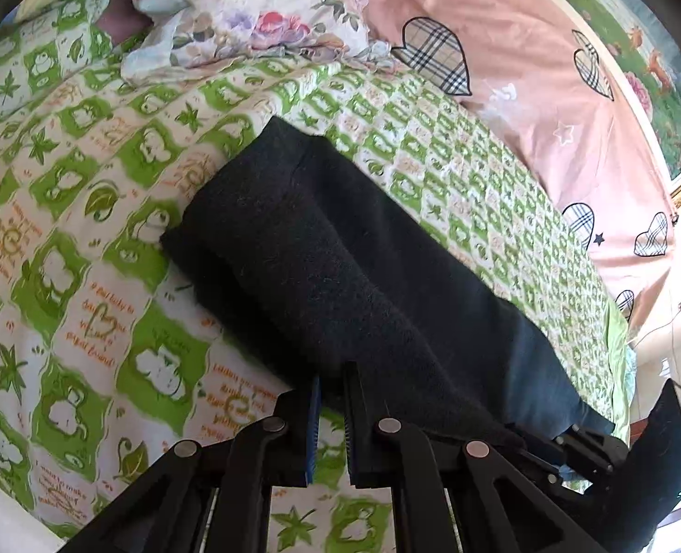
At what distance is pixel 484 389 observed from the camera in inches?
7.45

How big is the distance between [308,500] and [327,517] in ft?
0.052

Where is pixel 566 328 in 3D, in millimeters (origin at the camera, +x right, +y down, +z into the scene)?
(421, 87, 404)

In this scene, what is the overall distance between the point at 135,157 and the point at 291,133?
0.095 m

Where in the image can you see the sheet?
(81, 271)

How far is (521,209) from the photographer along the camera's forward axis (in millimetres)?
450

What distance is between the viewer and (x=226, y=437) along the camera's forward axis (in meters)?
0.104

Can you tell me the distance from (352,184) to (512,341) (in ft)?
0.642

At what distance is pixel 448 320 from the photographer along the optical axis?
190mm

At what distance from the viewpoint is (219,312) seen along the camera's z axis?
0.125m

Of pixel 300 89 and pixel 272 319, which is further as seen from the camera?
pixel 300 89

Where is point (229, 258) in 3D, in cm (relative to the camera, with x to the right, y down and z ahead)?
(-4.6, -0.8, 11.3)

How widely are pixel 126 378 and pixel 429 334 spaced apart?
6.76 inches

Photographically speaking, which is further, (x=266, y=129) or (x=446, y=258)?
(x=446, y=258)

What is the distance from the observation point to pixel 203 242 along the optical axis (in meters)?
0.115

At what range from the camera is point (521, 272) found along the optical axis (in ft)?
1.181

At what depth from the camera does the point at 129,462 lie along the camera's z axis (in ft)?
0.247

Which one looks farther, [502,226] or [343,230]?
[502,226]
